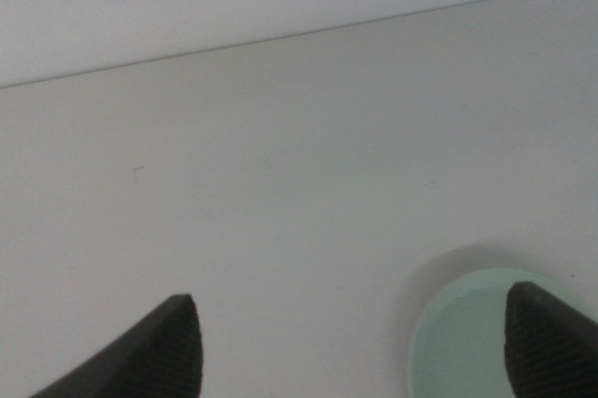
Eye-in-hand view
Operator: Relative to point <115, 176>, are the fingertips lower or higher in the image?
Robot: Lower.
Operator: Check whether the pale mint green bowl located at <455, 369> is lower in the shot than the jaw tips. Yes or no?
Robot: Yes.
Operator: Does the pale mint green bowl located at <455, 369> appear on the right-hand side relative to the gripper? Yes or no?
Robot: Yes.
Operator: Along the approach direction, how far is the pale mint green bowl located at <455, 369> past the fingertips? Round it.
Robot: About 24 centimeters.
